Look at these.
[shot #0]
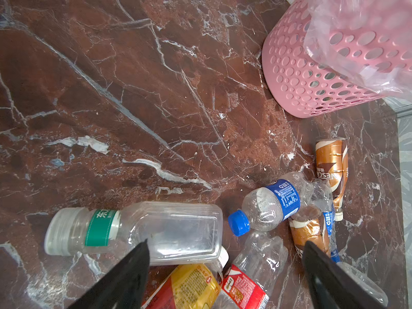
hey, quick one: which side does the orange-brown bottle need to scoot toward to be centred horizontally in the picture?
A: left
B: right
A: left
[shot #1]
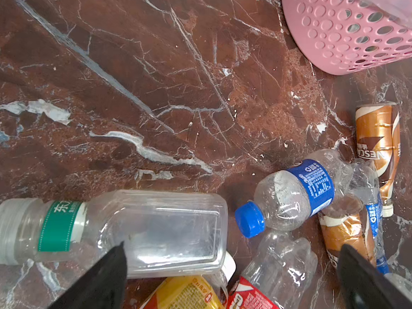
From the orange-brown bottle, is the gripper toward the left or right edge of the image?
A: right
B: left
B: left
